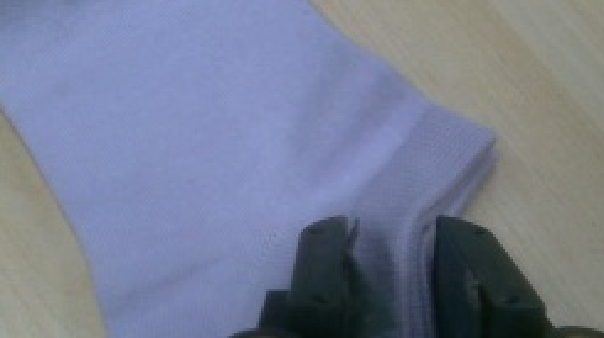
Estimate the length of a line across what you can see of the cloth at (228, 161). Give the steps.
True size ≈ 8.2 cm
Opposite edges: (77, 232), (403, 80)
Size in the image = √((403 − 77)² + (232 − 80)²) = 360 px
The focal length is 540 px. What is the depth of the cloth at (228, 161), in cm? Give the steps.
Distance = focal length × true size / size in the image = 540 × 8.2 / 360 = 12.3 cm
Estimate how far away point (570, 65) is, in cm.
13.9
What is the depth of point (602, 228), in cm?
12.5
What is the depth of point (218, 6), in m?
0.140
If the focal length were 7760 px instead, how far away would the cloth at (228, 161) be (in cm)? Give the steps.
Distance = focal length × true size / size in the image = 7760 × 8.2 / 360 = 176.8 cm
